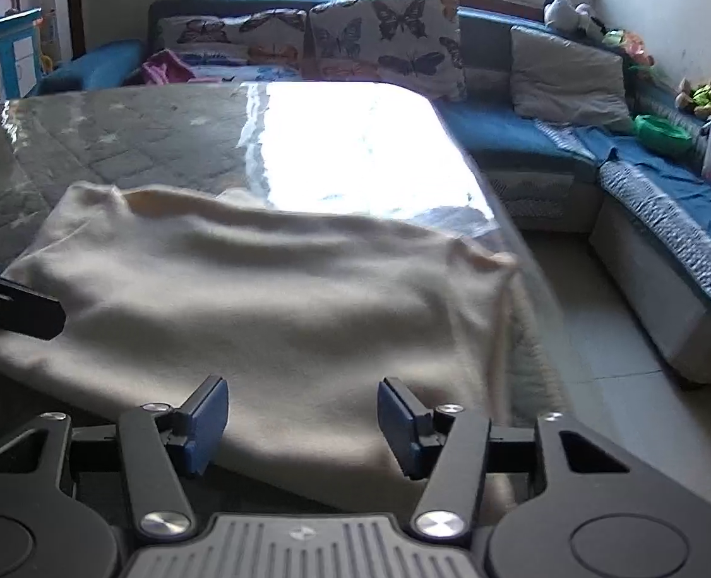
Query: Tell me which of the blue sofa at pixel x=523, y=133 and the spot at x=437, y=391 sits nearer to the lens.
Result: The spot at x=437, y=391.
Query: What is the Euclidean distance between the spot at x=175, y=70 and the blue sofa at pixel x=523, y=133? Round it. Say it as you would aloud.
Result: One hundred twenty-five centimetres.
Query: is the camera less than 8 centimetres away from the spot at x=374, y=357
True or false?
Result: False.
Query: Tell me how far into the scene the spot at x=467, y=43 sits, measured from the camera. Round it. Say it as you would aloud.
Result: One hundred seventy-eight centimetres.
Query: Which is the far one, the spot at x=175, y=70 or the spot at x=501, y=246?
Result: The spot at x=175, y=70.
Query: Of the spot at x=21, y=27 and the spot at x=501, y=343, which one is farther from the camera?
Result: The spot at x=21, y=27.
